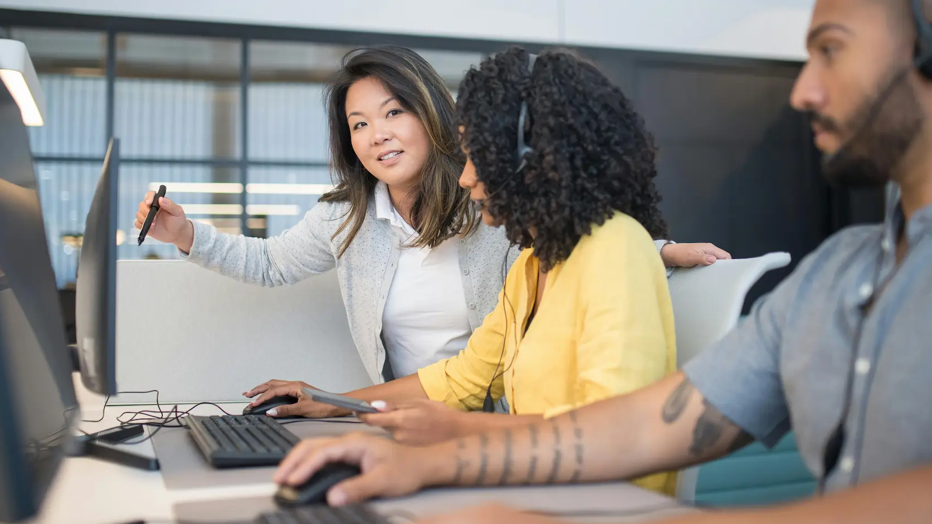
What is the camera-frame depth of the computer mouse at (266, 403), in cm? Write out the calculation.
Opposite edges: (243, 414), (294, 396)
Actual size across the line of sight ≈ 9.6 cm
Apparent size = √((294 - 243)² + (414 - 396)²) = 54 px
Focal length ≈ 840 px
Depth = focal length × actual size / apparent size = 840 × 9.6 / 54 = 149.3 cm
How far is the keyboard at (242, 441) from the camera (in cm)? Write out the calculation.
Opposite edges: (193, 441), (299, 441)
Actual size across the line of sight ≈ 14.0 cm
Apparent size = 299 - 193 = 106 px
Depth = focal length × actual size / apparent size = 840 × 14.0 / 106 = 110.9 cm
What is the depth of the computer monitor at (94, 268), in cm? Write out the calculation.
Opposite edges: (110, 140), (105, 396)
Actual size across the line of sight ≈ 32.4 cm
Apparent size = √((110 - 105)² + (396 - 140)²) = 256 px
Depth = focal length × actual size / apparent size = 840 × 32.4 / 256 = 106.3 cm
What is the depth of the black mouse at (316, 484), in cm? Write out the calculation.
Opposite edges: (277, 505), (359, 467)
Actual size across the line of sight ≈ 8.6 cm
Apparent size = √((359 - 277)² + (505 - 467)²) = 90 px
Depth = focal length × actual size / apparent size = 840 × 8.6 / 90 = 80.3 cm
